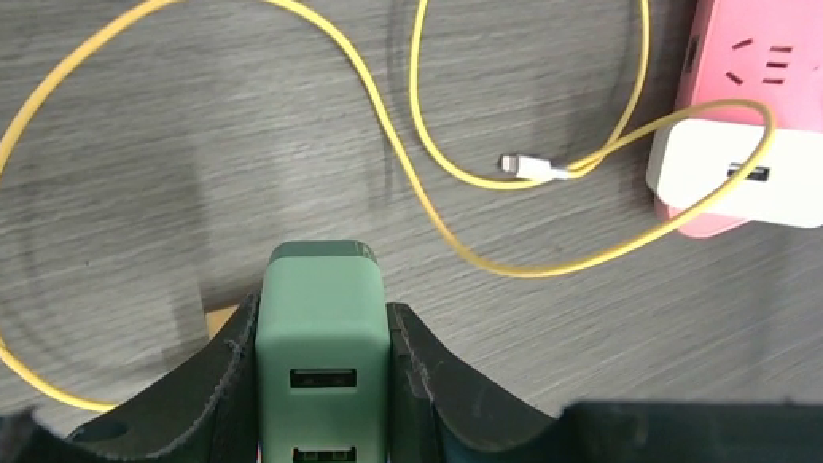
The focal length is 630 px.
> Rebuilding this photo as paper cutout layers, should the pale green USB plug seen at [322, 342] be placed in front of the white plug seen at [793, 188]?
yes
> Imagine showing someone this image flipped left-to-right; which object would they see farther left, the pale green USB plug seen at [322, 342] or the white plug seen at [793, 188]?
the white plug
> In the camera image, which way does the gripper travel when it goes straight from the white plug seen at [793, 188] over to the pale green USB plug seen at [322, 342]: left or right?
left
